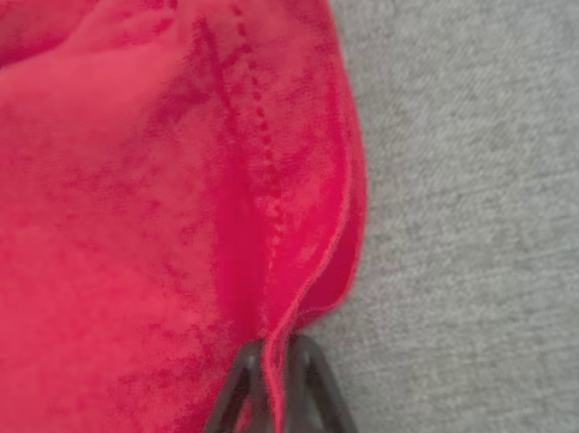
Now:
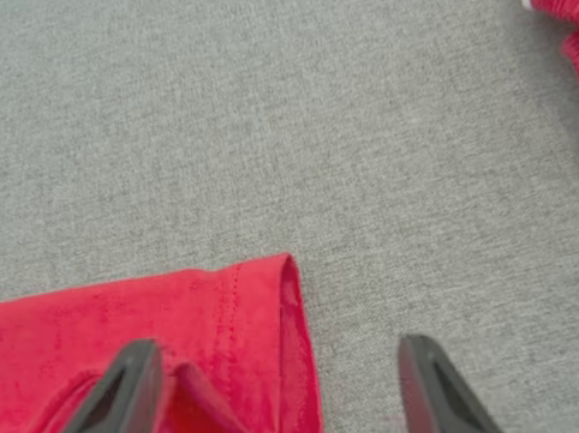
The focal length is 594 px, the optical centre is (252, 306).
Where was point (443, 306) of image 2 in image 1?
out of view
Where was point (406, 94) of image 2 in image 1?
out of view
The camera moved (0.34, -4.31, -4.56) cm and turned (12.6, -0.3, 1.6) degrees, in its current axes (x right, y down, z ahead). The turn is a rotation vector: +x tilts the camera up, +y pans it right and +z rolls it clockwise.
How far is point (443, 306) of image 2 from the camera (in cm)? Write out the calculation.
Same point in image 1: out of view, so can't triangulate
Estimated depth ≈ 16.3 cm
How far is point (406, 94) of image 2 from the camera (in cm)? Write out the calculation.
Same point in image 1: out of view, so can't triangulate
Estimated depth ≈ 20.2 cm
